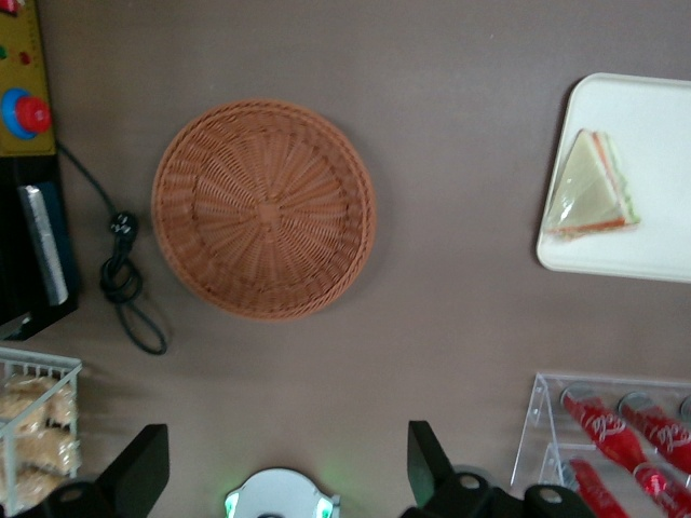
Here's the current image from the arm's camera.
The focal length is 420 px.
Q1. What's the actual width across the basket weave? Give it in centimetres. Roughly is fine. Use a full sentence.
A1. For the basket weave, the width is 29 centimeters.

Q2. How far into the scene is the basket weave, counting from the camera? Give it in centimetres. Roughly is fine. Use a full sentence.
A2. From the viewpoint of this photo, the basket weave is 59 centimeters away.

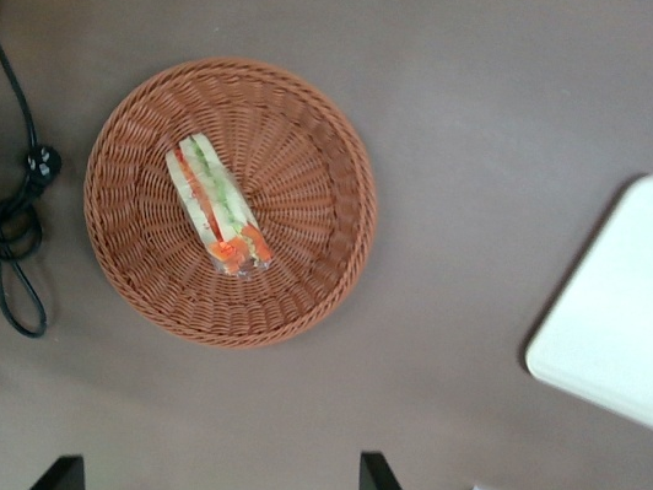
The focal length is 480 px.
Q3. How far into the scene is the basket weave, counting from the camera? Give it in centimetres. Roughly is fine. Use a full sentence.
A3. From the viewpoint of this photo, the basket weave is 50 centimeters away.

